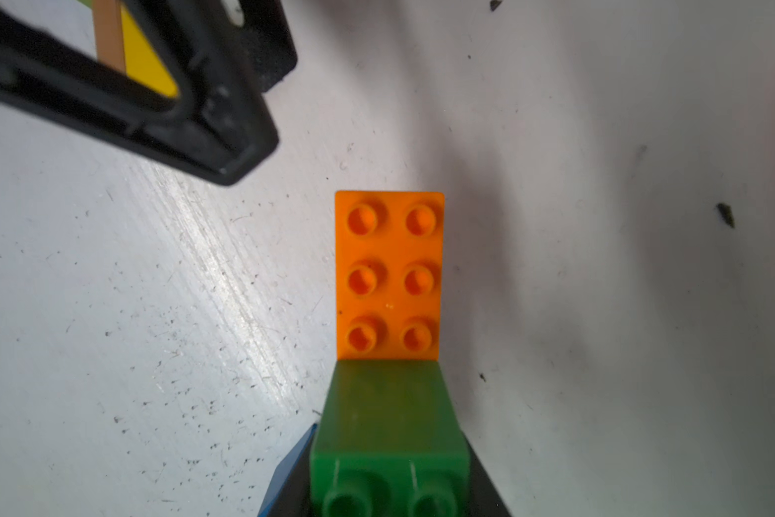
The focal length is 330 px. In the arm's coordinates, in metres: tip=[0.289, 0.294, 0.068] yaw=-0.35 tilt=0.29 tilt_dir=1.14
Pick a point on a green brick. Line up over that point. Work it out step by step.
Green brick: pixel (390, 425)
Spot straight below the gripper: (385, 446)
Error right in the picture: about 0.001 m
Error up in the picture: about 0.021 m
Picture right, in the arm's axes = (cos(yaw), sin(yaw)) = (cos(-0.35), sin(-0.35)) = (0.939, -0.343)
Picture up, in the arm's axes = (-sin(yaw), cos(yaw)) = (0.343, 0.939)
Move = error right * picture right + error up * picture up = 0.001 * (0.939, -0.343) + 0.021 * (0.343, 0.939) = (0.008, 0.019) m
New position = tip + move = (0.289, 0.294) + (0.008, 0.019) = (0.297, 0.313) m
Length of the move = sqrt(0.008^2 + 0.019^2) = 0.021 m
Lined up before moving (within 0.02 m)? 0.021 >= 0.02, so no
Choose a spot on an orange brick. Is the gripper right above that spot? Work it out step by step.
Orange brick: pixel (389, 276)
Spot straight below the gripper: (385, 446)
Error right in the picture: about 0.002 m
Error up in the picture: about 0.045 m
Picture right, in the arm's axes = (cos(yaw), sin(yaw)) = (cos(-0.35), sin(-0.35)) = (0.939, -0.343)
Picture up, in the arm's axes = (-sin(yaw), cos(yaw)) = (0.343, 0.939)
Move = error right * picture right + error up * picture up = 0.002 * (0.939, -0.343) + 0.045 * (0.343, 0.939) = (0.017, 0.042) m
New position = tip + move = (0.289, 0.294) + (0.017, 0.042) = (0.306, 0.336) m
Length of the move = sqrt(0.017^2 + 0.042^2) = 0.045 m
Lined up (within 0.02 m)? 0.045 >= 0.02, so no
